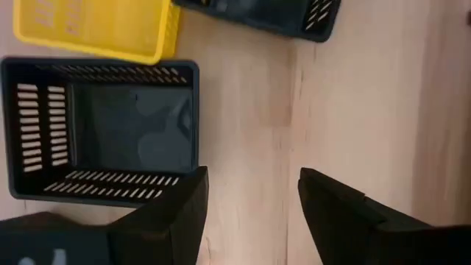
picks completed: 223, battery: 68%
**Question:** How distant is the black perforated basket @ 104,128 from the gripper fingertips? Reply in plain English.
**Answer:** The distance from the fingertips to the black perforated basket @ 104,128 is 190 mm.

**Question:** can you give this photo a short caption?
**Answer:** gripper above plastic baskets on a wooden surface

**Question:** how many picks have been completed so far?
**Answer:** 223 picks have been completed so far.

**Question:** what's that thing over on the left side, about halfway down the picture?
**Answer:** it's an empty black plastic basket with slotted sides.

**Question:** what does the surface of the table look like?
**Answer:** it has a light wood-grain look with visible plank seams.

